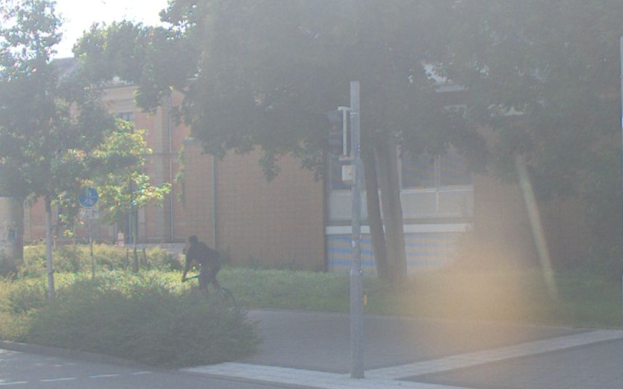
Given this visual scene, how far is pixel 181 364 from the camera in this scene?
16.8 metres

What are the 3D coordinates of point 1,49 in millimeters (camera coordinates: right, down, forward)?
(-5459, -2424, 21564)

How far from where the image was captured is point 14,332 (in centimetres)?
2092

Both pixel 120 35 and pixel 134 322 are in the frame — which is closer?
pixel 134 322

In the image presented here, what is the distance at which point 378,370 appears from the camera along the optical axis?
15342mm

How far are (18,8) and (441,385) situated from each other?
11646 millimetres

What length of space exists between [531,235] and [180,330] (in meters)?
21.6

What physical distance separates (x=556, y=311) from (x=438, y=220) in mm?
18866

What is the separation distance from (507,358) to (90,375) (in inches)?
217

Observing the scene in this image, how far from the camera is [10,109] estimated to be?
20.6m

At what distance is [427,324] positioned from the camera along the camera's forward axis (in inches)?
820

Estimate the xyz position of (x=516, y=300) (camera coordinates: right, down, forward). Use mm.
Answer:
(3860, 1903, 22607)

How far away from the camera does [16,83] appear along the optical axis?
20725mm

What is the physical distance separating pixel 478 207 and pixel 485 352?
71.0 feet

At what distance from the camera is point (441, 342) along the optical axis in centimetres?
1796

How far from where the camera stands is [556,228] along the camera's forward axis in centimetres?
3652

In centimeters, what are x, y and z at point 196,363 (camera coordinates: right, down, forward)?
(-163, 227, 1695)

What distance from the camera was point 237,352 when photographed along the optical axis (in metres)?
17.6

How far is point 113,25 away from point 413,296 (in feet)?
32.6
